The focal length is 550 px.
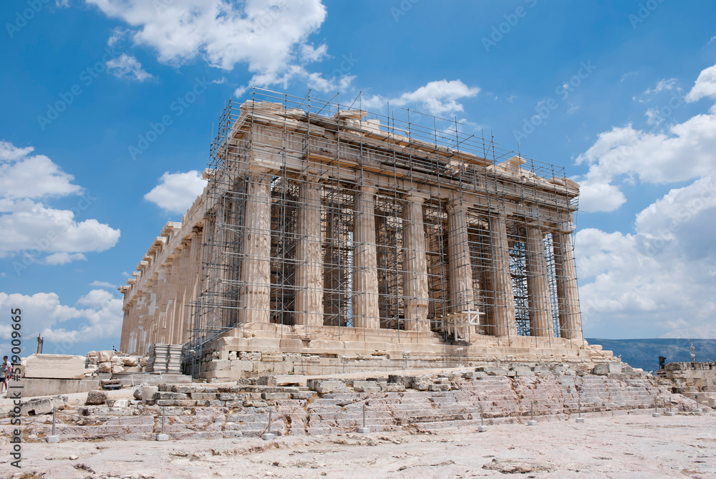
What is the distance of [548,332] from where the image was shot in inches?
1220

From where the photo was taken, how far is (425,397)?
1352cm

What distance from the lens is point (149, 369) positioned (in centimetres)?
2219

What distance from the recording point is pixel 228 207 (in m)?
27.0

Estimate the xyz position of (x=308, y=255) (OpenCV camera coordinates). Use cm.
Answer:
(-216, 69, 2420)

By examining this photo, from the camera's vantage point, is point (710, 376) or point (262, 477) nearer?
point (262, 477)

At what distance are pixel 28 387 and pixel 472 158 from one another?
23243 millimetres

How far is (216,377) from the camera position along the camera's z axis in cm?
1947

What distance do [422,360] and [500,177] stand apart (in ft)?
41.3

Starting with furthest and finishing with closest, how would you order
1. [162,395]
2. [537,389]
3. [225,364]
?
1. [225,364]
2. [537,389]
3. [162,395]

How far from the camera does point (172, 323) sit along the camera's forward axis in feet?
98.3

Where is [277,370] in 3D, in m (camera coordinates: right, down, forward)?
(-3.02, 4.91, 20.61)

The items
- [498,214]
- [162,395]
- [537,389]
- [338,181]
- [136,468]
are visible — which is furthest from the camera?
[498,214]

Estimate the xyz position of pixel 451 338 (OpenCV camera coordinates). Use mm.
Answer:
(4700, 4970, 27672)

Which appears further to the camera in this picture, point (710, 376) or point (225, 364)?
point (710, 376)

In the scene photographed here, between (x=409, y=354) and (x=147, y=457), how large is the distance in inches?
669

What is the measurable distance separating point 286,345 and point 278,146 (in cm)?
886

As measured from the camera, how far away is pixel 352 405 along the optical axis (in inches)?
480

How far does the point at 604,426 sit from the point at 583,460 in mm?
5452

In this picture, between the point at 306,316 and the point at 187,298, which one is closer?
the point at 306,316

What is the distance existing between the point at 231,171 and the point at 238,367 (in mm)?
9201

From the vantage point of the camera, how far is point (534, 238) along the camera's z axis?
108 feet

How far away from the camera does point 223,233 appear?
24.7 metres
